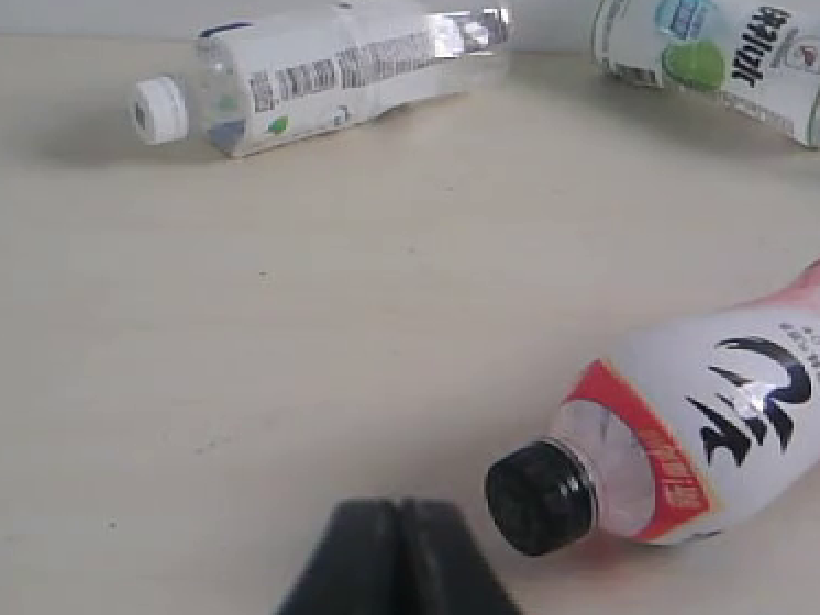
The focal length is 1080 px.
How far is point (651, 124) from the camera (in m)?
0.617
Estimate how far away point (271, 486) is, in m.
0.367
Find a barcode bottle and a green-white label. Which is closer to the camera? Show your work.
Barcode bottle: pixel (280, 77), depth: about 52.0 cm
Green-white label: pixel (788, 66), depth: about 57.2 cm
Comparison: 52.0 < 57.2
Closer to the camera: barcode bottle
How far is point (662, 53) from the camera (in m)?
0.613
